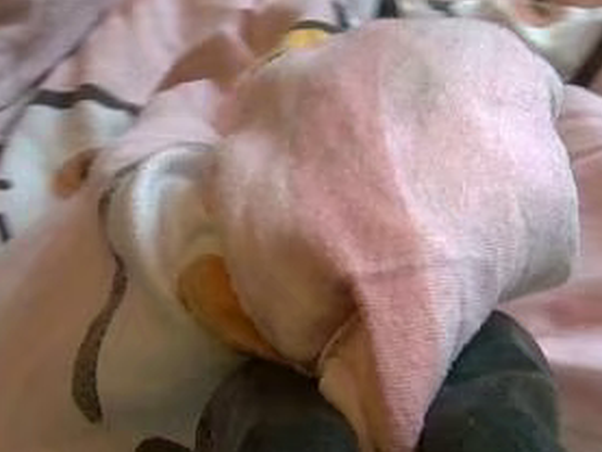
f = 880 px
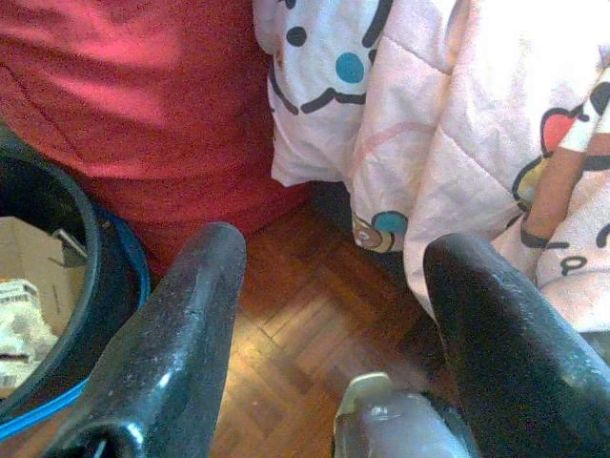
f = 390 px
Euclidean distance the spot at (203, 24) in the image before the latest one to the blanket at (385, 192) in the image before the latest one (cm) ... 40
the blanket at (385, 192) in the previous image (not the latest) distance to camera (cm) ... 8
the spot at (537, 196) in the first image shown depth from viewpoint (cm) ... 9
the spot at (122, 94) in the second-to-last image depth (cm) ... 43
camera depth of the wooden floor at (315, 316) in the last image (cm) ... 62
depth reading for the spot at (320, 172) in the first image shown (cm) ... 8
